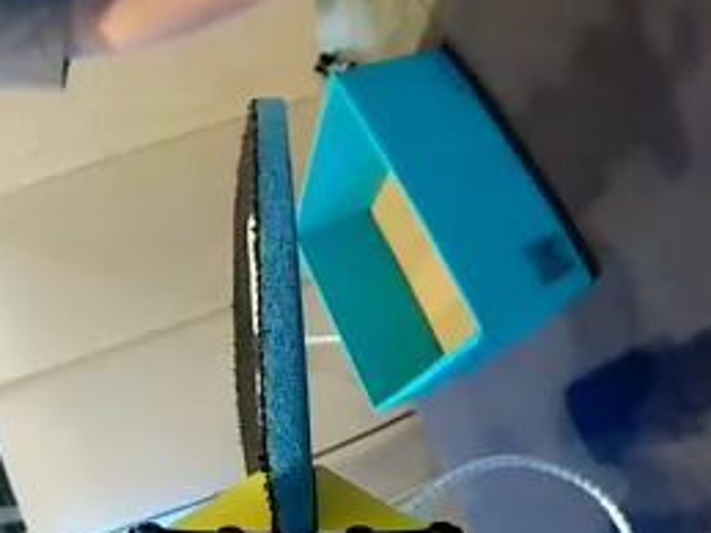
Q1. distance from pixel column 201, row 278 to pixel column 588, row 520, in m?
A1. 1.792 m

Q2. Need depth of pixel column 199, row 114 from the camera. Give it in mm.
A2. 2384 mm

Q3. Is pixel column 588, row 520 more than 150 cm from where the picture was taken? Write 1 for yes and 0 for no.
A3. 0

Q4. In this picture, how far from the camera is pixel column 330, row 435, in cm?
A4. 213.0 cm

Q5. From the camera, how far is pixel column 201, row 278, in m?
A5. 2.169 m

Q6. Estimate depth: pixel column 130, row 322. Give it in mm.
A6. 2043 mm

